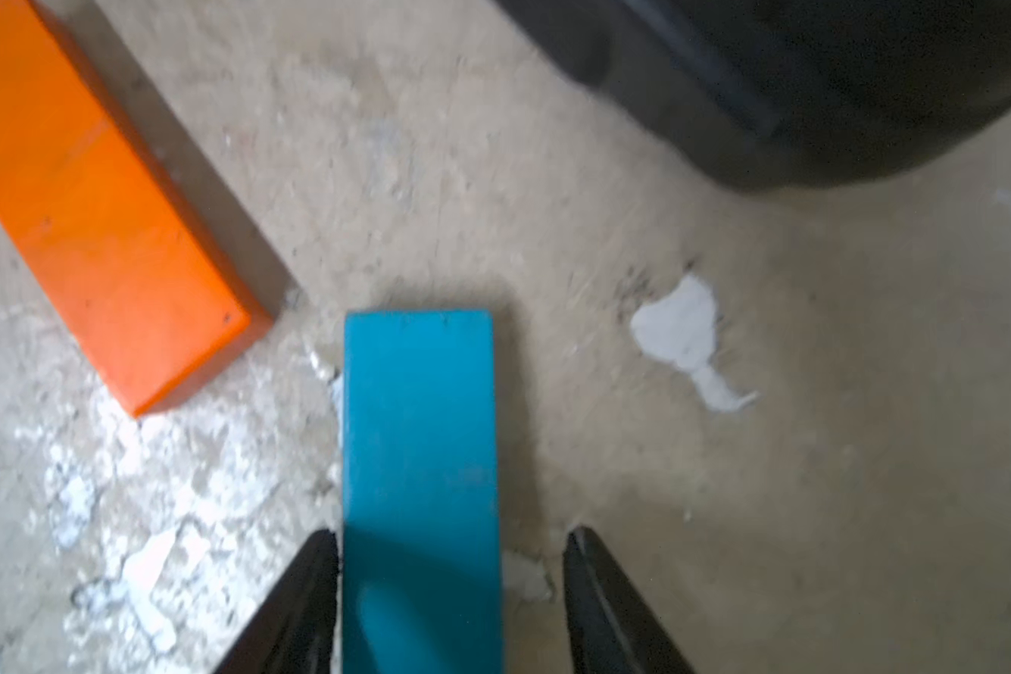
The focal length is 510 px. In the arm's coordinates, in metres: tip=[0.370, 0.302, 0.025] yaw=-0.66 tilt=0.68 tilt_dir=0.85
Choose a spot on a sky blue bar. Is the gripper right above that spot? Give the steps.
Sky blue bar: at (419, 576)
Going straight down, the gripper lands at: (450, 560)
Gap right in the image ≈ -0.006 m
Gap up in the image ≈ -0.002 m
Image right, in the arm's axes = (cos(yaw), sin(yaw)) = (cos(-0.66), sin(-0.66)) = (0.790, -0.613)
Image up, in the arm's axes = (-sin(yaw), cos(yaw)) = (0.613, 0.790)
Move = gap right * image right + gap up * image up = -0.006 * (0.790, -0.613) + (-0.002) * (0.613, 0.790) = (-0.006, 0.002) m
New position = tip + move = (0.370, 0.302) + (-0.006, 0.002) = (0.364, 0.304) m
Length of the move = sqrt((-0.006)^2 + 0.002^2) = 0.006 m
Lined up (within 0.02 m)? 0.006 < 0.02, so yes
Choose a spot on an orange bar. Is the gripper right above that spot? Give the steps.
Orange bar: at (161, 314)
Going straight down, the gripper lands at: (450, 560)
Gap right in the image ≈ -0.057 m
Gap up in the image ≈ 0.041 m
Image right, in the arm's axes = (cos(yaw), sin(yaw)) = (cos(-0.66), sin(-0.66)) = (0.790, -0.613)
Image up, in the arm's axes = (-sin(yaw), cos(yaw)) = (0.613, 0.790)
Move = gap right * image right + gap up * image up = -0.057 * (0.790, -0.613) + 0.041 * (0.613, 0.790) = (-0.020, 0.067) m
New position = tip + move = (0.370, 0.302) + (-0.020, 0.067) = (0.350, 0.369) m
Length of the move = sqrt((-0.020)^2 + 0.067^2) = 0.070 m
Lined up (within 0.02 m)? 0.070 >= 0.02, so no
